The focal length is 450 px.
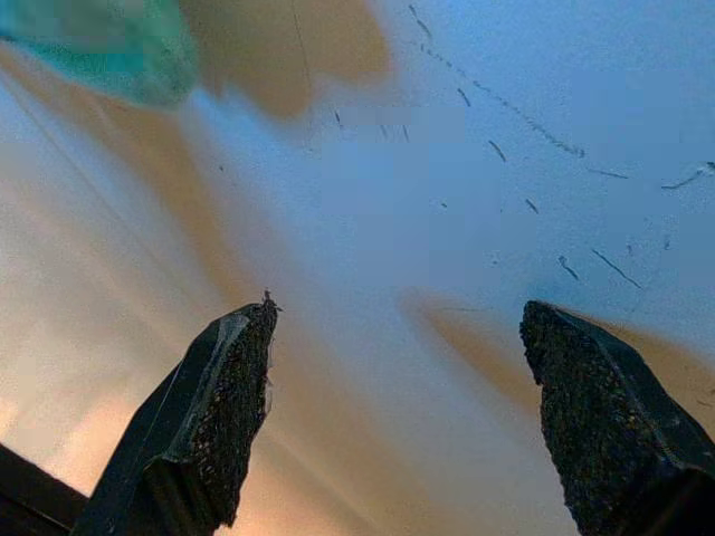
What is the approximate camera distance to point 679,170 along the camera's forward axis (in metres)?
0.09

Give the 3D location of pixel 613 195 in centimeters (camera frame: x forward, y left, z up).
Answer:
(9.6, -5.5, 1.4)

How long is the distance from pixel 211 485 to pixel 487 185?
8.5 cm

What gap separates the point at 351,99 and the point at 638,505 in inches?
3.85

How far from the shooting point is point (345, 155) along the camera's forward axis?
12.2 cm

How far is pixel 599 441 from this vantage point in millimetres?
80

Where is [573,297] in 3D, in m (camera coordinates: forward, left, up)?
(0.102, -0.049, -0.008)

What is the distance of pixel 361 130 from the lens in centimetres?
11.4

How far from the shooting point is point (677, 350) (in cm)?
10.9

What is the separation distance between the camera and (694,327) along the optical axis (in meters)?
0.10

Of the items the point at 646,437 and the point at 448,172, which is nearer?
the point at 646,437

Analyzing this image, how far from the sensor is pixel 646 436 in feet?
0.22

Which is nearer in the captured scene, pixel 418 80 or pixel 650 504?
pixel 650 504

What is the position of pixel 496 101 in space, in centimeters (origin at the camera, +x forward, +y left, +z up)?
(9.4, -2.9, 3.4)

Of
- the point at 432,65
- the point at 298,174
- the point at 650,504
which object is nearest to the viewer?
the point at 650,504

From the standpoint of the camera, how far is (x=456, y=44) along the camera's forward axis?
91 millimetres

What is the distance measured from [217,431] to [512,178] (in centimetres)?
8.1

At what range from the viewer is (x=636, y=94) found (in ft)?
0.27

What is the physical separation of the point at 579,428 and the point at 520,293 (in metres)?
0.03

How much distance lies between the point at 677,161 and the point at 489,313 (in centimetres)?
6.1

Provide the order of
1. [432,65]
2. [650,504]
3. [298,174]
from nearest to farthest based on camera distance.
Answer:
1. [650,504]
2. [432,65]
3. [298,174]

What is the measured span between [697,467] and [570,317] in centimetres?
3.7
